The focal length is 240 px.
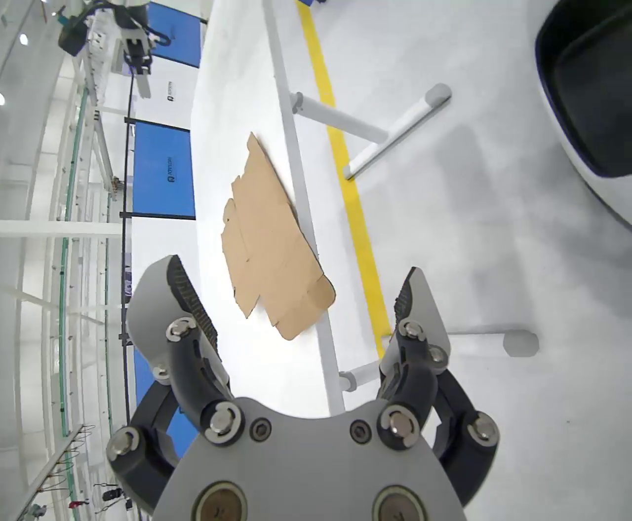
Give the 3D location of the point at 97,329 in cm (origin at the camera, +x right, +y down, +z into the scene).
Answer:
(-449.3, 134.4, 482.0)

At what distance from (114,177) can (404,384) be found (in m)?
6.461

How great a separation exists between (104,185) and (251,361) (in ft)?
20.535

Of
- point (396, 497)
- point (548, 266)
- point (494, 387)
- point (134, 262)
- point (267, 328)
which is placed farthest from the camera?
point (134, 262)

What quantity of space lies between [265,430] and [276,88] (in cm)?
28.7

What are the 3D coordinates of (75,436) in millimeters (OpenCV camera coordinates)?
(-4615, 3372, 4207)

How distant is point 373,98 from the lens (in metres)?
1.002

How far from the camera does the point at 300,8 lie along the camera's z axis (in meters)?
1.539

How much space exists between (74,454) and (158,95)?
6.618m

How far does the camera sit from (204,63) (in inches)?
22.40

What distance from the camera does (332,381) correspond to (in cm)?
18.8

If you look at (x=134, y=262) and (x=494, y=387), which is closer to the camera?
(x=494, y=387)

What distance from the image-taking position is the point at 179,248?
299.8 centimetres

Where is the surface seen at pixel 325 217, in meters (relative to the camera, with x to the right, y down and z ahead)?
(0.101, -0.272, 1.329)

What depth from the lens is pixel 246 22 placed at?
30.8 cm

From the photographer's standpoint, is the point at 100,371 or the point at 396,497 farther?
the point at 100,371

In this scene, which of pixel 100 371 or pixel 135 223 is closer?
pixel 135 223

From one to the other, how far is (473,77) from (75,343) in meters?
6.967

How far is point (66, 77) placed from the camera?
15.589 feet

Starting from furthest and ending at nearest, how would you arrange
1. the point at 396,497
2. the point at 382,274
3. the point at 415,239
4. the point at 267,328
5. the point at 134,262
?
the point at 134,262
the point at 382,274
the point at 415,239
the point at 267,328
the point at 396,497

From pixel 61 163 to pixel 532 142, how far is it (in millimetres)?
6677

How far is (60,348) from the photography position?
4.363 metres

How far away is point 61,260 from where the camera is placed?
15.157 feet
